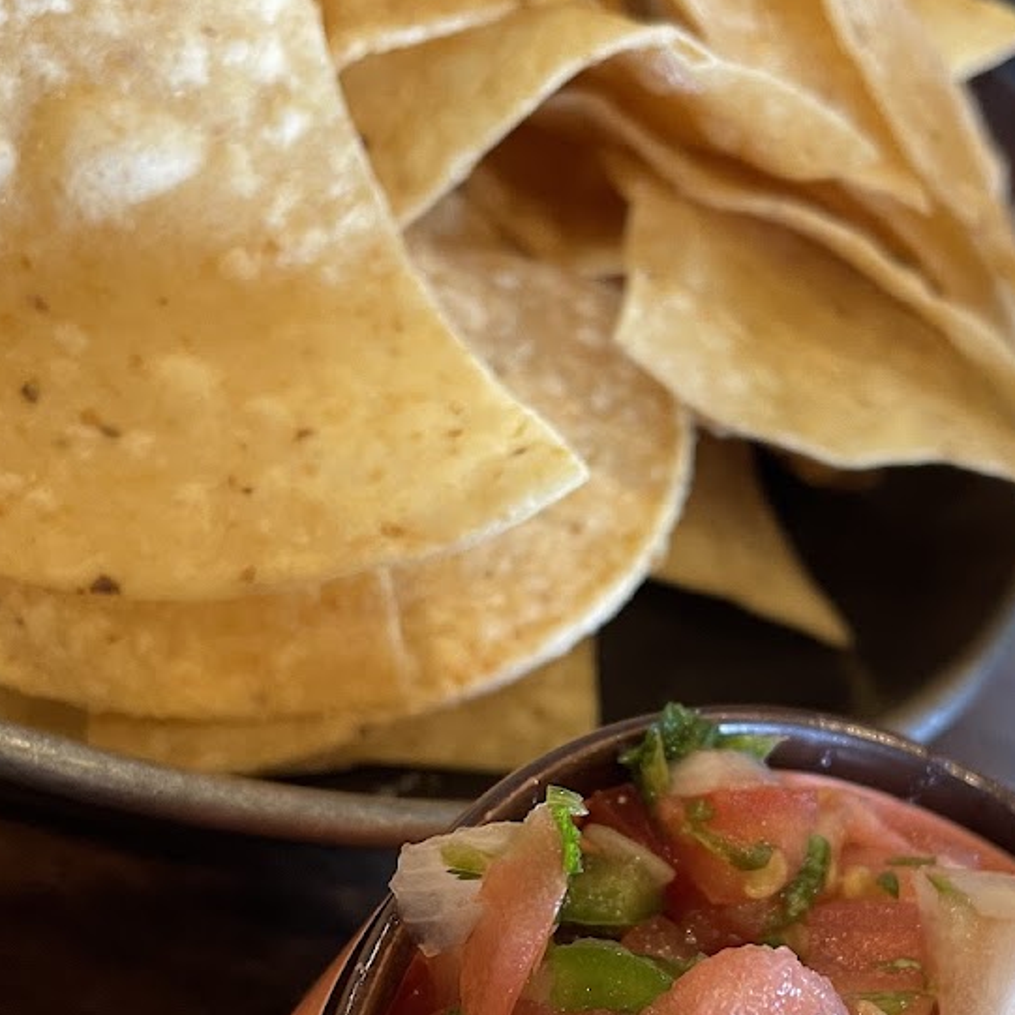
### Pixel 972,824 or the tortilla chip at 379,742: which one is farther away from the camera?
The tortilla chip at 379,742

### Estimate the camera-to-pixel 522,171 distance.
33.2 cm

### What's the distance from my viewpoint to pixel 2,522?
26.1 cm

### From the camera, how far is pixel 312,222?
27.7 cm

